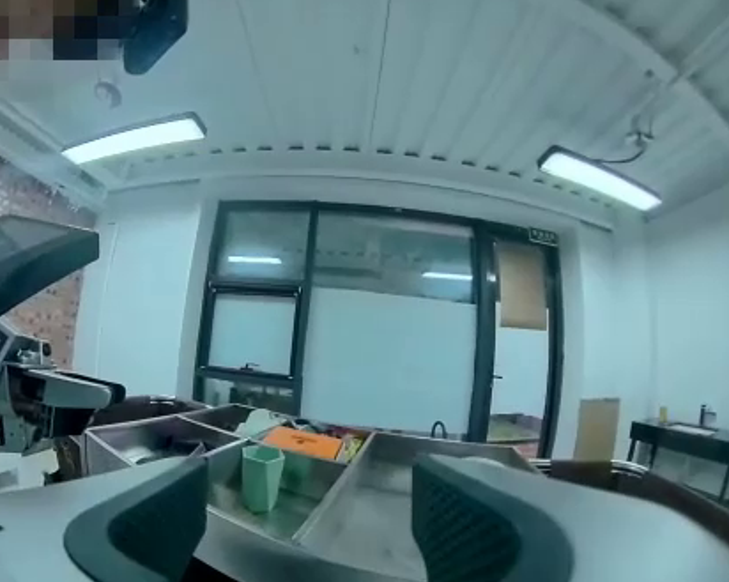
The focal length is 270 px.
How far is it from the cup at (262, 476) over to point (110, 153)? about 7.4 ft
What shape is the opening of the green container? Angular, with several straight sides
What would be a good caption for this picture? A robot gripper's view over a sectioned metal bin in a bright white room.
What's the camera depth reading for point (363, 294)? about 8.0 ft
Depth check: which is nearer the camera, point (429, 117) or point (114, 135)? point (114, 135)
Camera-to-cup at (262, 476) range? about 1.0 ft
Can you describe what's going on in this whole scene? A gripper with two dark, textured fingertips is positioned in front of a divided metal bin holding a green container and a flat orange item. Behind it is a white-walled room with a large dark-framed window and door, and two bright light fixtures hang from the ribbed ceiling. Part of some other machinery shows on the left, and a dark table stands on the right.
